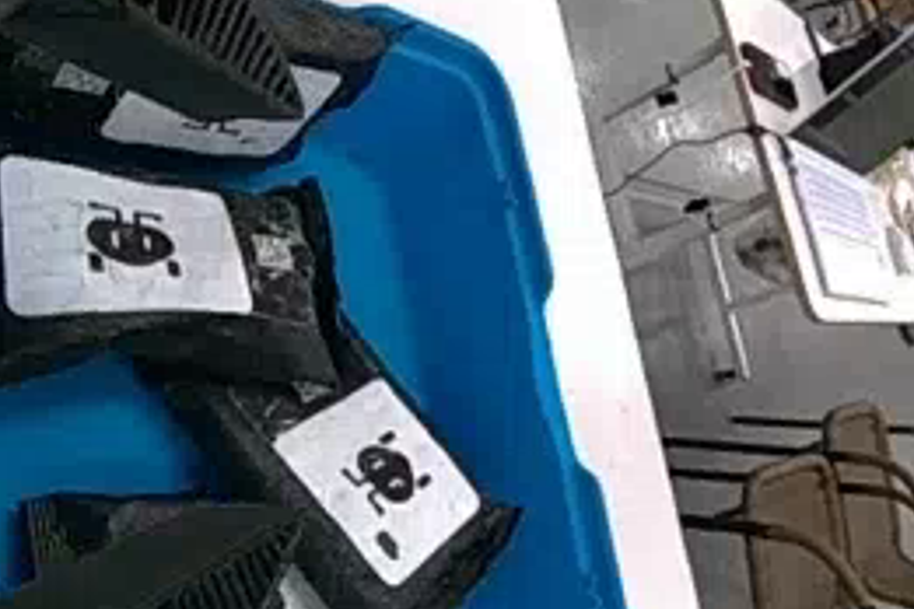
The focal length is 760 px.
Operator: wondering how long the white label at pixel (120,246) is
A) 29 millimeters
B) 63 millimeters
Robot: B
